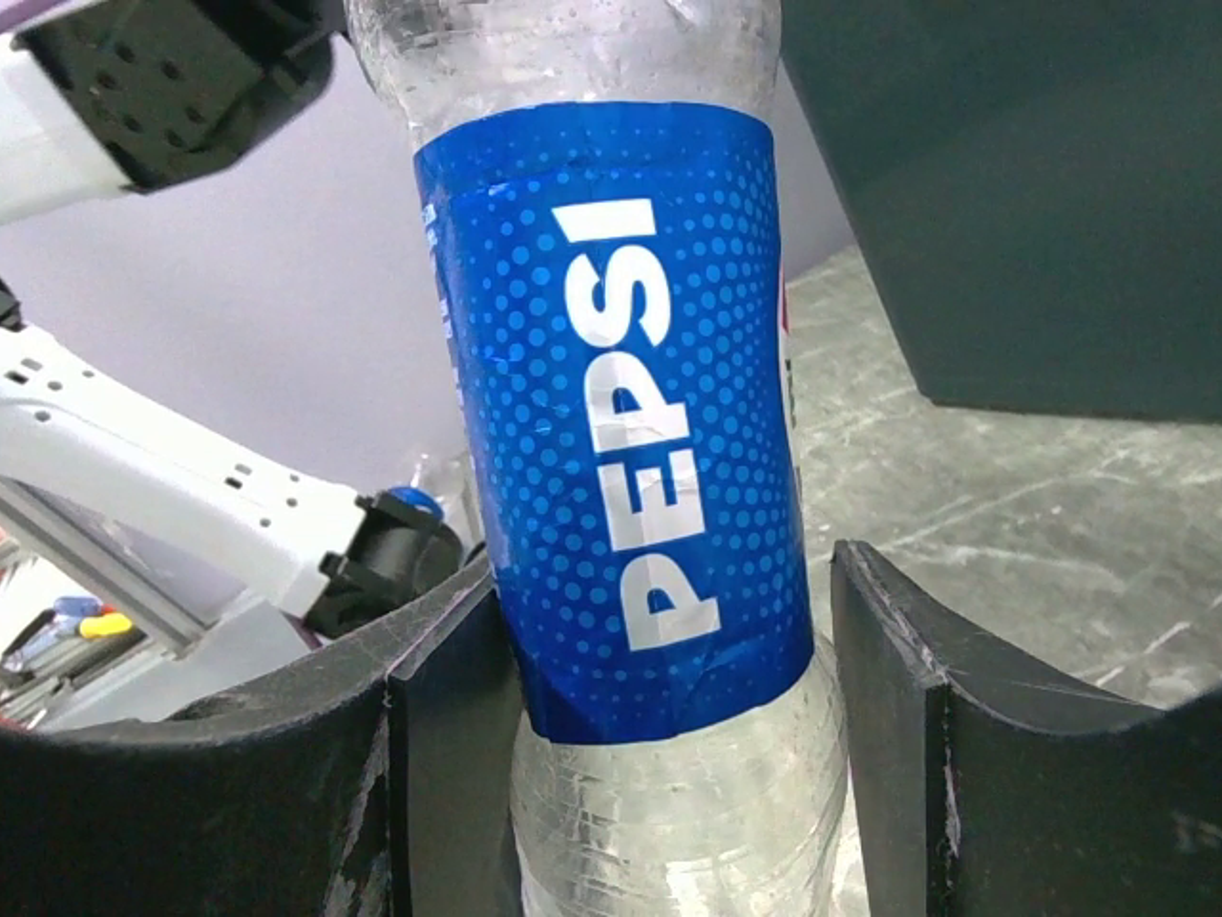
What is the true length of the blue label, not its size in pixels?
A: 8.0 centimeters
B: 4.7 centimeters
A

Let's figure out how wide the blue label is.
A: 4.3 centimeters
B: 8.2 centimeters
A

